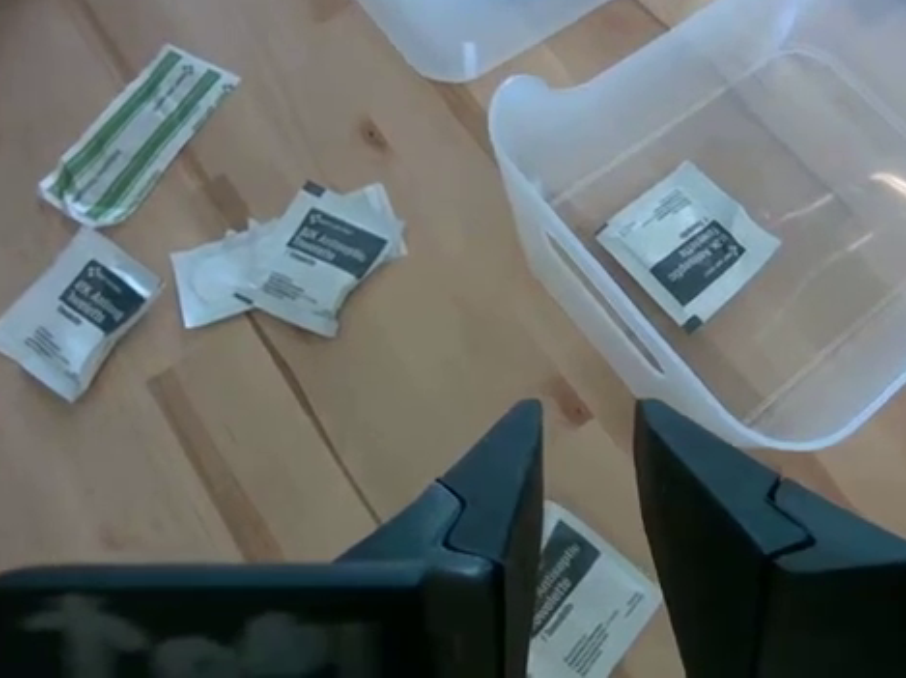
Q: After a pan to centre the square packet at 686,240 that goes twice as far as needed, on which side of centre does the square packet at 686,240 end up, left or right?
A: Left.
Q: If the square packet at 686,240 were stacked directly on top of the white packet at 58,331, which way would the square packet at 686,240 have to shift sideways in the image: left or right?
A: Left.
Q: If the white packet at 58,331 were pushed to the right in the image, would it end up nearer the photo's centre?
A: Yes.
